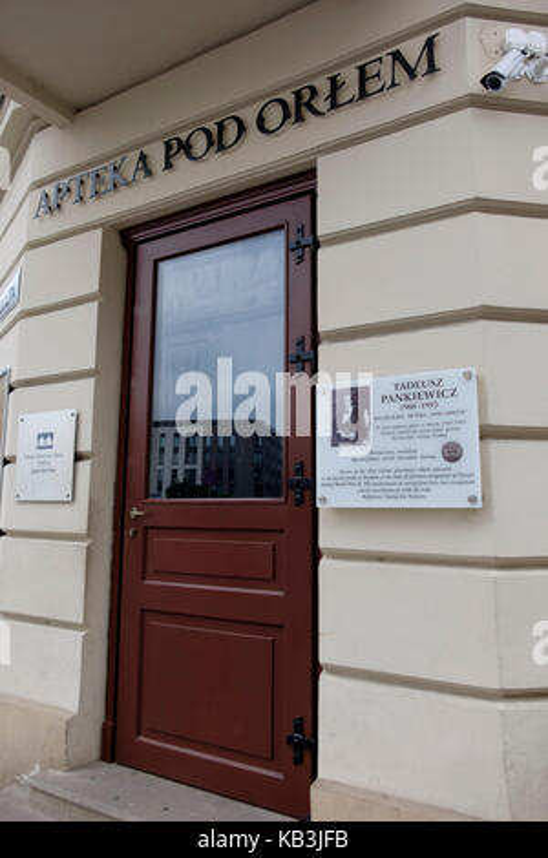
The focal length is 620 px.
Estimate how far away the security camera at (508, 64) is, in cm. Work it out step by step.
Edge pixels: (525, 31), (493, 92)
Actual size ≈ 29.9 cm
Size in the image = √((525 - 493)² + (92 - 31)²) = 69 px
Depth = focal length · actual size / size in the image = 620 · 29.9 / 69 = 268.7 cm
